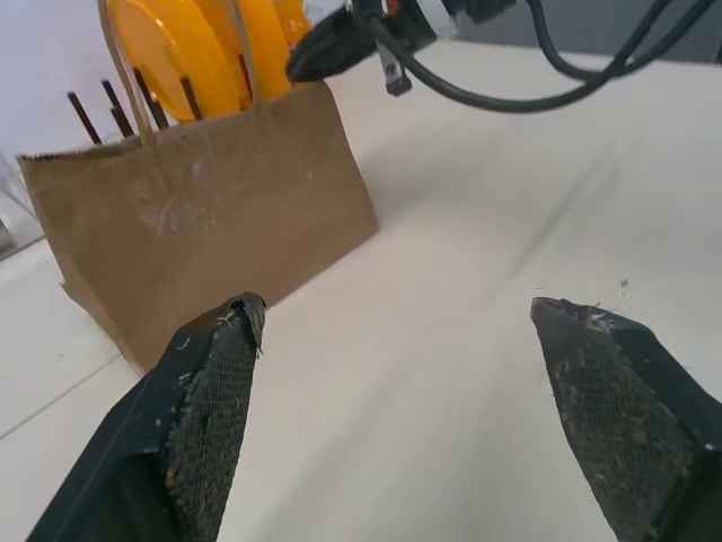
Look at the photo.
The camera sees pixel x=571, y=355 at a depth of 0.085 meters.
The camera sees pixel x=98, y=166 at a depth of 0.228 meters.
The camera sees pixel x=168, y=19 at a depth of 0.389 meters.
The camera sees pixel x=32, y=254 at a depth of 0.398 meters.
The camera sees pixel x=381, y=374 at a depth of 0.246 meters.
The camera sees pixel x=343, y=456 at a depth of 0.213 meters.
